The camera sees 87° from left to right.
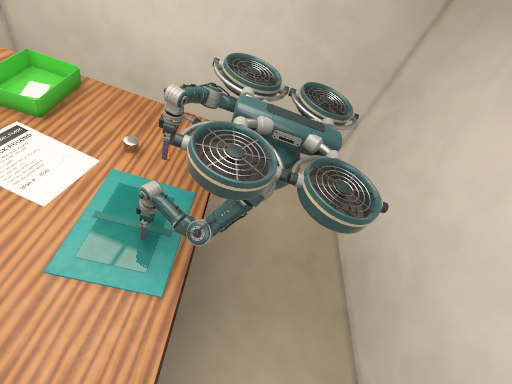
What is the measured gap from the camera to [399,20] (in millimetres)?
2065

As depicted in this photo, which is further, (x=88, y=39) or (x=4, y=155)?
(x=88, y=39)

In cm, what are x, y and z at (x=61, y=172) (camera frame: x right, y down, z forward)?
(-80.0, -8.0, 111.6)

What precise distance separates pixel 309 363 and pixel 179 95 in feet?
5.654

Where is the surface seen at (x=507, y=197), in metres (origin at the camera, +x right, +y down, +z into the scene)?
(1.118, 0.024, 1.206)

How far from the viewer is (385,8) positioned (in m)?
2.019

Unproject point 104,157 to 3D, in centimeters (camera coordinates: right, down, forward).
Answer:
(-69.3, -15.8, 124.0)

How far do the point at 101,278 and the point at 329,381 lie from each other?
1519 millimetres

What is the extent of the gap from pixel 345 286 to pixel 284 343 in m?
0.709

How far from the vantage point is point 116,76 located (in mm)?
2594

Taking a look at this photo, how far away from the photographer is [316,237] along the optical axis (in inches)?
94.42

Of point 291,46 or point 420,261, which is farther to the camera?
point 291,46

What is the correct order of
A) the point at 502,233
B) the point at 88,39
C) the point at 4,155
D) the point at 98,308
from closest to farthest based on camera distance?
the point at 98,308 < the point at 4,155 < the point at 502,233 < the point at 88,39

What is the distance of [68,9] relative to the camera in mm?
2214

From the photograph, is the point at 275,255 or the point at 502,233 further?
the point at 275,255

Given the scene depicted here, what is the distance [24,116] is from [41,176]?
38.3 centimetres

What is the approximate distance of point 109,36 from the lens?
233.7cm

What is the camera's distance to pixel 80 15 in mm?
2238

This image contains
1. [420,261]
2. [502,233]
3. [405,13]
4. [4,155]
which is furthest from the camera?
[405,13]

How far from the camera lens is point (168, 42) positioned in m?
2.329

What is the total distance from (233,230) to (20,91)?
1.501 metres

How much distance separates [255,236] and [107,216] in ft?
4.254

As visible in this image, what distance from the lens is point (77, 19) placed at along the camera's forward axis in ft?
7.421
